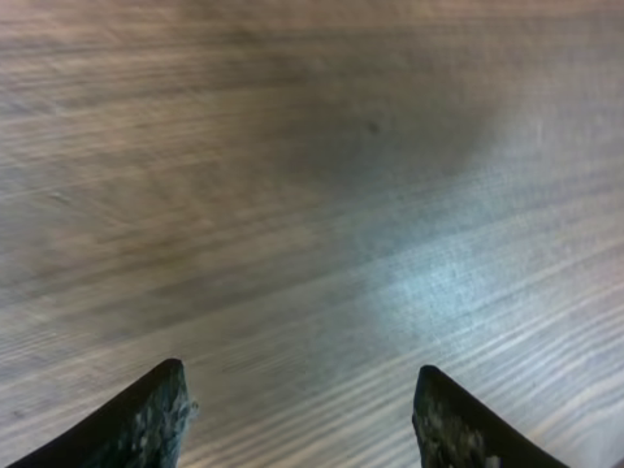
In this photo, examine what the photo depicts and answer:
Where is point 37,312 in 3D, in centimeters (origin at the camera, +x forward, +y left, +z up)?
(10.7, 7.1, -2.0)

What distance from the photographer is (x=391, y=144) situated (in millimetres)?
147

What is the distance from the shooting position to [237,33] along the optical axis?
0.113m

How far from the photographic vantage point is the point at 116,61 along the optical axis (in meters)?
0.102

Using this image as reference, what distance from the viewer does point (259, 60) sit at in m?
0.118

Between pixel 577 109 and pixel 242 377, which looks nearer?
pixel 242 377

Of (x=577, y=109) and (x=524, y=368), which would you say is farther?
(x=524, y=368)

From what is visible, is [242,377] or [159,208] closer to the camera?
[159,208]

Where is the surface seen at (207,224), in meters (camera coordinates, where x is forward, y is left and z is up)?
(0.123, 0.031, 0.003)

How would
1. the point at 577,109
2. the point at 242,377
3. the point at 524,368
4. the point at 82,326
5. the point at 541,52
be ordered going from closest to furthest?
the point at 82,326
the point at 242,377
the point at 541,52
the point at 577,109
the point at 524,368

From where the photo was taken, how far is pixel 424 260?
17.0 cm

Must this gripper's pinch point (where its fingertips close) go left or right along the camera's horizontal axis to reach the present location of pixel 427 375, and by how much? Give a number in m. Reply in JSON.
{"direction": "right", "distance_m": 0.026}

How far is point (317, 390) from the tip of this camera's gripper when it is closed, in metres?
0.070

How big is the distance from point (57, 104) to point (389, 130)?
0.324 ft

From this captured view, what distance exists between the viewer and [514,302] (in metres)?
0.207

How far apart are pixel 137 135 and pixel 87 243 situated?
0.101ft

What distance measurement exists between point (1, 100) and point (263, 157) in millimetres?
65

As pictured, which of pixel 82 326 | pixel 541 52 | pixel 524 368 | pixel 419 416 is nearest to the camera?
pixel 419 416

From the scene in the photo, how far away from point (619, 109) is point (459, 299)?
12.8cm

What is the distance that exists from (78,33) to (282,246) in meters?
0.079

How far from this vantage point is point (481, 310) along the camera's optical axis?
19.6cm

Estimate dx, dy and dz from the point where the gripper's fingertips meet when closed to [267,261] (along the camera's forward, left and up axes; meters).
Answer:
(0.040, 0.012, 0.025)

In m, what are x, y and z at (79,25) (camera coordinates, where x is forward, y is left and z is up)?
(0.096, 0.054, 0.048)

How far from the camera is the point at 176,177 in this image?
4.54 inches

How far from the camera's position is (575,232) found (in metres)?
0.217

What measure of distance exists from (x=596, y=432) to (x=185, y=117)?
344 mm

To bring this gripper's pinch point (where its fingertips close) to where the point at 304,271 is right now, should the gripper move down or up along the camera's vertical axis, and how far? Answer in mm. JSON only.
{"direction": "up", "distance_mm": 21}
